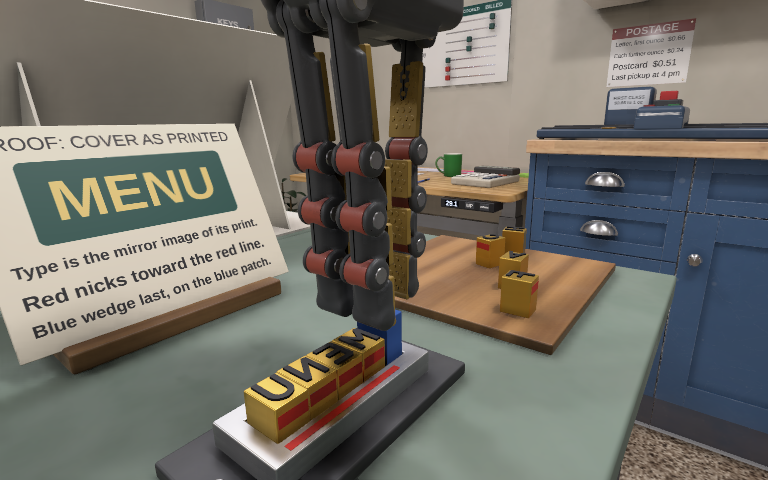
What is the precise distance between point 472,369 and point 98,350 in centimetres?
23.5

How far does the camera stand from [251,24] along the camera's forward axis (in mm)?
2420

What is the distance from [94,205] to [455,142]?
6.504 ft

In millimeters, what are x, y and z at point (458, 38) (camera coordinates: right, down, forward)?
(353, -954, 2000)

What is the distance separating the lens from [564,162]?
1289 millimetres

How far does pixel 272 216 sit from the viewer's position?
24.36 inches

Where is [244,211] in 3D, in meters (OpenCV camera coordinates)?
(-0.126, -0.026, 0.383)

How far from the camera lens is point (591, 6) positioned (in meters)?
1.601

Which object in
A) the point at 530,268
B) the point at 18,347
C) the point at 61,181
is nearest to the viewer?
the point at 18,347

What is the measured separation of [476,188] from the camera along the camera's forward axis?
1.488 meters

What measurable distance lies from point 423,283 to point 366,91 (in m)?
0.234

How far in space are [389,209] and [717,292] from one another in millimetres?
1302

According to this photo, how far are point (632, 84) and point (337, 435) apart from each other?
1.867 metres

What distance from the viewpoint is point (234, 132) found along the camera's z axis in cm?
39.8

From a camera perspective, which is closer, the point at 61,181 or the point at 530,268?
the point at 61,181

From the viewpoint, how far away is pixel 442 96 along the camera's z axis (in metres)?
2.128

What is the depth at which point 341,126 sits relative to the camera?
0.176m

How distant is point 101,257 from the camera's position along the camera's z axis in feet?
0.960

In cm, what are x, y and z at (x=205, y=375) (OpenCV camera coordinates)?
(-10.9, 8.2, 25.7)

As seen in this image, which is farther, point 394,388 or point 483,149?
point 483,149

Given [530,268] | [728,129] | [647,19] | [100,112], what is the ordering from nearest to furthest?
1. [530,268]
2. [100,112]
3. [728,129]
4. [647,19]

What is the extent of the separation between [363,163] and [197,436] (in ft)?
0.511

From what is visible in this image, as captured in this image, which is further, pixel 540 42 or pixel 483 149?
pixel 483 149
